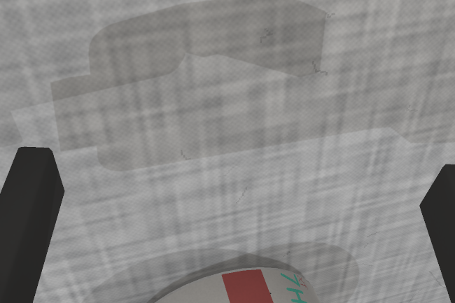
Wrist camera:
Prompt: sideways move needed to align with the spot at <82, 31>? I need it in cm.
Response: 3.8 cm left

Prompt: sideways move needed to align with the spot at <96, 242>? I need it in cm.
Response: 4.7 cm left

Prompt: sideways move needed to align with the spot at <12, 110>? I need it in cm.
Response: 5.8 cm left

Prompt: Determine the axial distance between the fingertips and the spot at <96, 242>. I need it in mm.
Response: 9 mm

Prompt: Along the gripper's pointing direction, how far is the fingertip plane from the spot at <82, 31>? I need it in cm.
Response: 2.0 cm

